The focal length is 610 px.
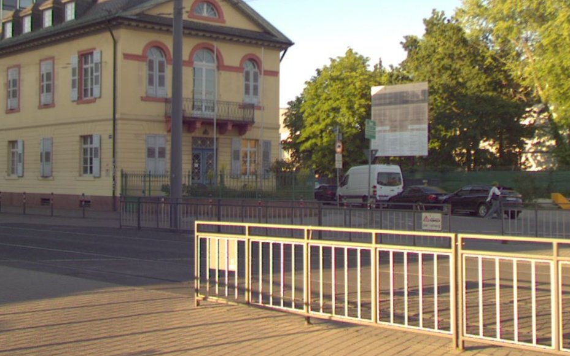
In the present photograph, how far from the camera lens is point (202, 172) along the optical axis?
3093 centimetres

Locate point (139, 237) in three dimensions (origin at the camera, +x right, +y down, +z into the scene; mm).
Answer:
(-3801, 1526, 15613)

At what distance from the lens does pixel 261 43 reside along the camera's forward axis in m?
32.6

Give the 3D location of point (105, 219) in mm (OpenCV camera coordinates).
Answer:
(-7395, 1677, 24638)

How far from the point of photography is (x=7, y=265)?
10135mm

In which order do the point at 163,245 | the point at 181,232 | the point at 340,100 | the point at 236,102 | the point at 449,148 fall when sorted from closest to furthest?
the point at 163,245, the point at 181,232, the point at 236,102, the point at 449,148, the point at 340,100

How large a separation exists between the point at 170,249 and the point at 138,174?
52.9 feet

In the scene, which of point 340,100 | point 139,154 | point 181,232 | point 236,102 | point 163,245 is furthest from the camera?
point 340,100

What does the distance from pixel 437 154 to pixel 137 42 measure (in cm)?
3882

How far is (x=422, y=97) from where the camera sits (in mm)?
53306

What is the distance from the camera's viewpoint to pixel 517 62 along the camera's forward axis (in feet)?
193

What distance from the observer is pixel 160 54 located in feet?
96.6

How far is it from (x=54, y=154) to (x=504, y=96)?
42.8 meters

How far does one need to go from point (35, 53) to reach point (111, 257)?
24.2m

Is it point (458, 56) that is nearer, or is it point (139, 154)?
point (139, 154)

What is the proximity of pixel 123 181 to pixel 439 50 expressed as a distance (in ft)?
175

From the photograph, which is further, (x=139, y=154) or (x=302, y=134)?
(x=302, y=134)

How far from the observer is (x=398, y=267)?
1082 centimetres

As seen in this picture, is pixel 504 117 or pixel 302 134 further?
pixel 302 134

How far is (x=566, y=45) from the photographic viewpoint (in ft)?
173

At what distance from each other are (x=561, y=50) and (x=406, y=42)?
13483mm

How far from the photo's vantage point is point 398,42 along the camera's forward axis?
62.4m

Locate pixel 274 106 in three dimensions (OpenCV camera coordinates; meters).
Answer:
(-0.65, -3.80, 33.58)
